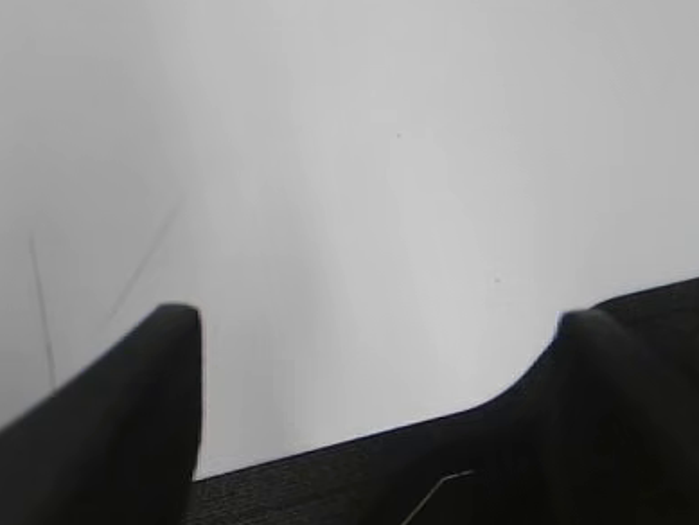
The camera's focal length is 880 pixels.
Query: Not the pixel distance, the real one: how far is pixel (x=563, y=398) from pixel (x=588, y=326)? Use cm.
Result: ~1.0 cm.
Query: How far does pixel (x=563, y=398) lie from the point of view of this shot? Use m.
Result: ~0.114 m.
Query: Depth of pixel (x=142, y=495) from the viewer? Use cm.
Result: ~9.7 cm.
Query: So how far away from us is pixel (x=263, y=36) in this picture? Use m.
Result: ~0.279 m.
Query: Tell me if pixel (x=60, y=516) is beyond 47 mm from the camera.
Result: Yes.
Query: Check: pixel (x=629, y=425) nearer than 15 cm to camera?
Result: Yes.
